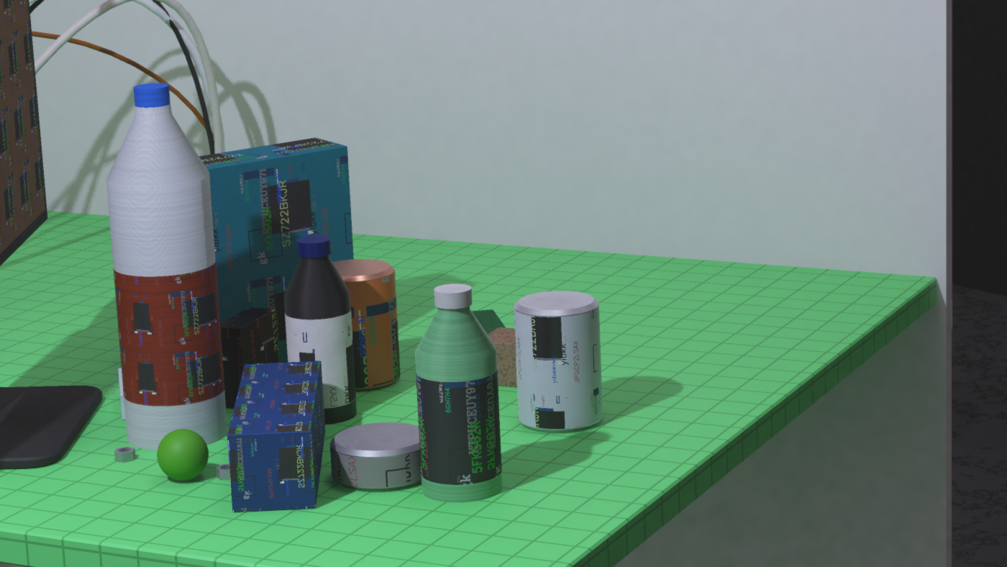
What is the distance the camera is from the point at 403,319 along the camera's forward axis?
2.645 m

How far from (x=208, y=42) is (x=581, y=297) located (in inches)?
37.03

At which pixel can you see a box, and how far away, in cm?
(277,437), 207.0 cm

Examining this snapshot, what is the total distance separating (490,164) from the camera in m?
2.928

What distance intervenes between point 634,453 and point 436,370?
0.220 m

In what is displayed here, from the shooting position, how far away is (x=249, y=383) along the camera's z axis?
7.248ft

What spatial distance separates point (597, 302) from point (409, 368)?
0.280 metres

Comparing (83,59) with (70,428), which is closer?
(70,428)

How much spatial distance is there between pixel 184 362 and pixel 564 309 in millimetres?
329

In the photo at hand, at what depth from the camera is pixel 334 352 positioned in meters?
2.293

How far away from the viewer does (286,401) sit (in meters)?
2.151

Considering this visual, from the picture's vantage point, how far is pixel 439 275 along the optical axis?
9.253 ft

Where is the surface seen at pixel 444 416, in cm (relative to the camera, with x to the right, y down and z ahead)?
(-4.7, 10.5, 207.0)

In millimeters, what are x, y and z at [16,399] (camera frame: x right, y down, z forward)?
(-446, 106, 2387)

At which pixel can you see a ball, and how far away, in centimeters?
(183, 454), 214.7 centimeters

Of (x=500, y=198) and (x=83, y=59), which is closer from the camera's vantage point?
(x=500, y=198)

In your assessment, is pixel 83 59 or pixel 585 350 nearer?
pixel 585 350

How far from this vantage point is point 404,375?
2.449 m

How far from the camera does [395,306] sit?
240.9cm
